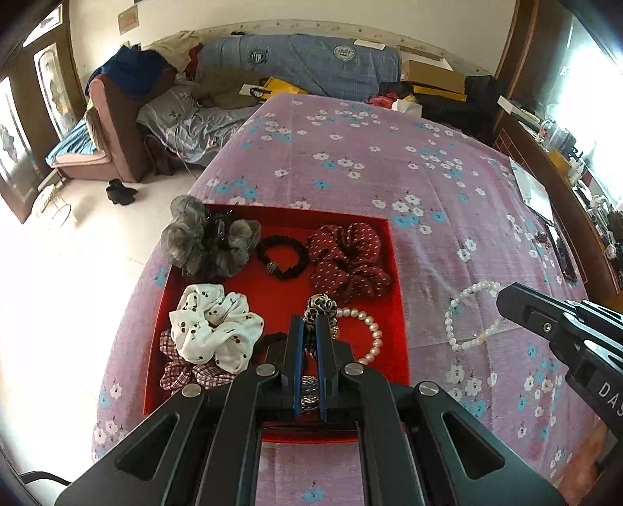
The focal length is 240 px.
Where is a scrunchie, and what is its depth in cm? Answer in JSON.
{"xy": [345, 255], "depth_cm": 25.0}
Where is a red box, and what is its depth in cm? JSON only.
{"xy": [275, 299], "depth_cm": 24.0}
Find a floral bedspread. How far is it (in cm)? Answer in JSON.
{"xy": [448, 195], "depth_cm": 36.9}
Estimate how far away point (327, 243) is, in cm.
24.9
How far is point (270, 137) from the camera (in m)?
0.406
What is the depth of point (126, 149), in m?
1.124
